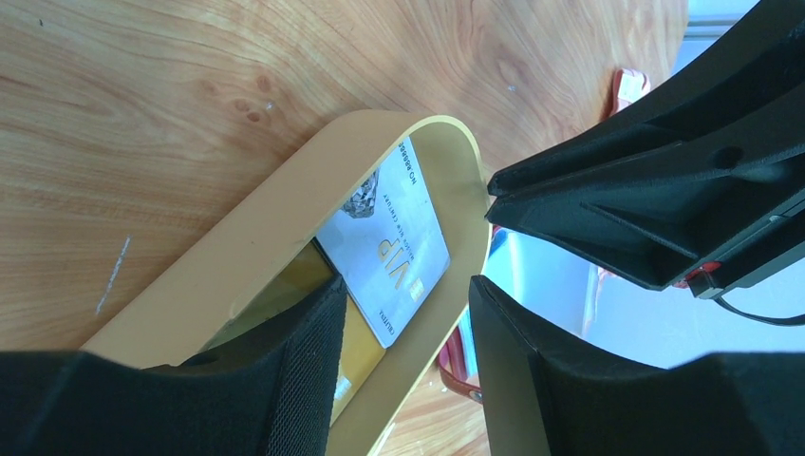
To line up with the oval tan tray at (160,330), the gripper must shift left.
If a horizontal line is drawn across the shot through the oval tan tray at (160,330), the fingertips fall above it.
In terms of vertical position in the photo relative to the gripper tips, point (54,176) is further up.
